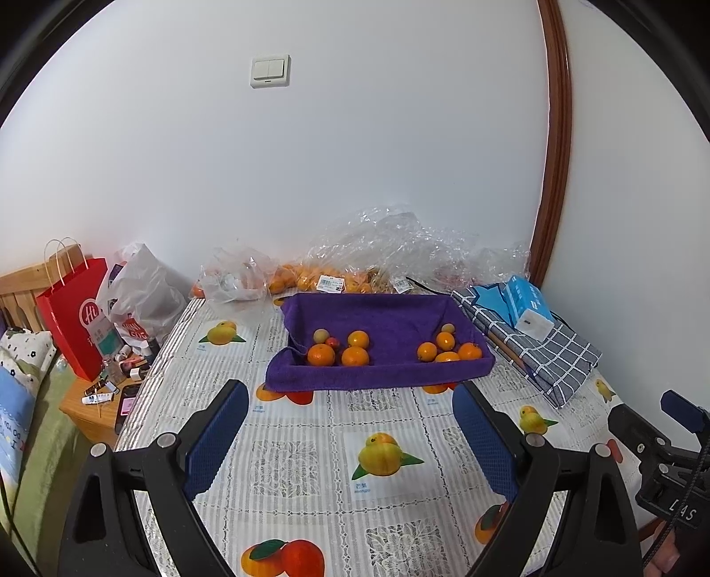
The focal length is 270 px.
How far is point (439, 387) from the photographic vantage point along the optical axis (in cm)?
39.5

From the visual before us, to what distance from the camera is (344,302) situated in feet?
1.776

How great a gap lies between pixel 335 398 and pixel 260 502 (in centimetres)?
18.0

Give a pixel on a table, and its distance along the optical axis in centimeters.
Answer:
(311, 444), 30.0 centimeters

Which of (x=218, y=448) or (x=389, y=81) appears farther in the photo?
(x=389, y=81)

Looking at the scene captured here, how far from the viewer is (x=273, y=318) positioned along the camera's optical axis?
51.8cm

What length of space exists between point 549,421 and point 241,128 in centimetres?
83.6

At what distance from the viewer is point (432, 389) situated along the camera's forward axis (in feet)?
1.279

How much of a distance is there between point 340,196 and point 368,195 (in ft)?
0.224

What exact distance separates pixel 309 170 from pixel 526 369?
61.0cm

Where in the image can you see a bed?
(27, 400)

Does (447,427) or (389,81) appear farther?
(389,81)

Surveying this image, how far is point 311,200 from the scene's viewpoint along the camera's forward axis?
0.606 m

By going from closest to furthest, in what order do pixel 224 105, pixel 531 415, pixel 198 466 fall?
pixel 198 466, pixel 531 415, pixel 224 105

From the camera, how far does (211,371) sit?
384mm

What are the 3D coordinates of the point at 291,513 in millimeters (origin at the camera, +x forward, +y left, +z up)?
(220, 62, -215)

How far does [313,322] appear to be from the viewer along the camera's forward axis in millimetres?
510

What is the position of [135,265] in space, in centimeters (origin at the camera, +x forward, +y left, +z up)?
(46.2, 48.0, 9.4)

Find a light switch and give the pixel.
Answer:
(273, 71)

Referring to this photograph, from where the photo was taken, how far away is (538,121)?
51.3 centimetres

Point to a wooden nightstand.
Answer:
[89,409]
